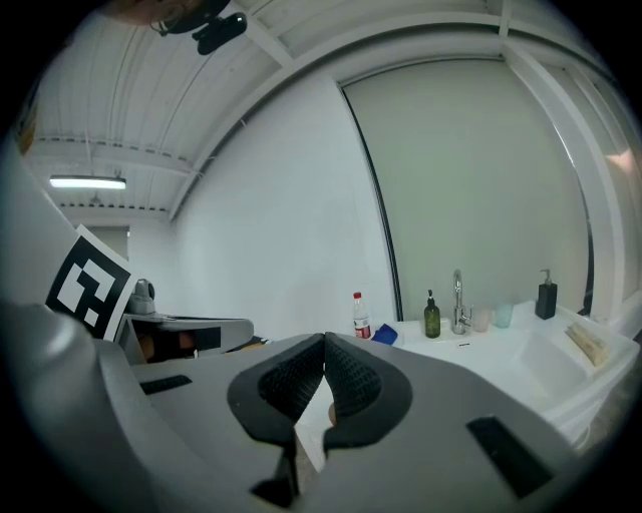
Measure how far the spot at x=286, y=208 and the spot at x=367, y=215 are from each other. (Unit: centimetres) Round it.
Answer: I'd say 54 cm.
Compute the depth of the spot at x=454, y=176 in camera coordinates. (Unit: centimetres) Round it.
Answer: That's 63 cm.
whether the spot at x=286, y=303 is farther from the viewer than the spot at x=252, y=194
Return a boolean.
Answer: False
The spot at x=367, y=215 further away than the spot at x=278, y=171? Return a boolean.
Answer: False
Give me the range from the camera to the spot at x=188, y=309. (Unit: centimetres) Round it.
Answer: 235 cm.
From the spot at x=286, y=303, how far is the spot at x=188, y=309? (Unit: centimetres) Round it.
Answer: About 291 cm, straight-line.
